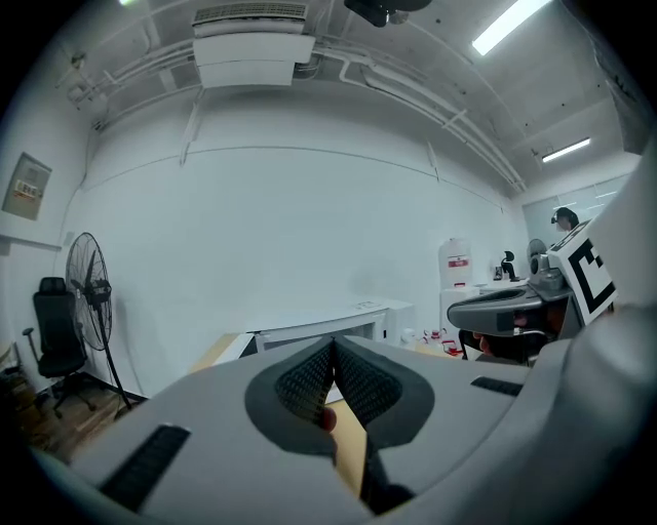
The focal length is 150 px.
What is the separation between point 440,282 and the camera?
1349 mm

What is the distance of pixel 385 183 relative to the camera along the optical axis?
124.8 cm

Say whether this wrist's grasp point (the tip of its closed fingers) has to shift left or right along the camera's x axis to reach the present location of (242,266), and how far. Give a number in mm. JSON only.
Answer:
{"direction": "left", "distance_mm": 549}

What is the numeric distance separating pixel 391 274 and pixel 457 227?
3.913 ft

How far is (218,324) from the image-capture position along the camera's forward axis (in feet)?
2.688

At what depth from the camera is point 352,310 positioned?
15.48 inches

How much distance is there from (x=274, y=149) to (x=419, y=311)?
1813 millimetres

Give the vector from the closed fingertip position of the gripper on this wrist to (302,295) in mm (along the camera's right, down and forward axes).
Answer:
(-184, 165, 875)

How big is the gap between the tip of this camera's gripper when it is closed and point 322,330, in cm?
23.9

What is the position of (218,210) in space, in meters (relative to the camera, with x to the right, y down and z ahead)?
(-0.732, -0.341, 0.866)

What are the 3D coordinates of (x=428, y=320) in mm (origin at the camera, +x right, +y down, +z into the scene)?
(938, 552, 1272)

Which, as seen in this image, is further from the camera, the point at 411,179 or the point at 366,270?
the point at 411,179

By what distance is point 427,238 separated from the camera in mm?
1336

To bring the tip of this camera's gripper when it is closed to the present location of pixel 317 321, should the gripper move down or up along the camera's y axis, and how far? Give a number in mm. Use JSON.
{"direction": "down", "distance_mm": 77}

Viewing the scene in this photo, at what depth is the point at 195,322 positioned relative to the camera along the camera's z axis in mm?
774

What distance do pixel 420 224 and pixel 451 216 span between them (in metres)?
0.603

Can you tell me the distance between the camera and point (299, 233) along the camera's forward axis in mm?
1011

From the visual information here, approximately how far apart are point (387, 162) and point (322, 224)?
943mm

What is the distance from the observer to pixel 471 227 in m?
1.633

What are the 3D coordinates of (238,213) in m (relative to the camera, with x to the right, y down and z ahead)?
(-0.593, -0.318, 0.906)

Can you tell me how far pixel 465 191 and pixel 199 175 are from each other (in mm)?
3023

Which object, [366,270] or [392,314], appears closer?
[392,314]

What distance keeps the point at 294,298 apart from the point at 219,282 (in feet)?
1.600

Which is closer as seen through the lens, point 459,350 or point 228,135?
point 459,350

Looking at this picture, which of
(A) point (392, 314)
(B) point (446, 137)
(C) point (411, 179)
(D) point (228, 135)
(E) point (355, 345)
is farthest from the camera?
(B) point (446, 137)

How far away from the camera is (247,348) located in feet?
0.720

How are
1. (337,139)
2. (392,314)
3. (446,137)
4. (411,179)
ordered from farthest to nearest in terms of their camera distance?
1. (446,137)
2. (411,179)
3. (337,139)
4. (392,314)
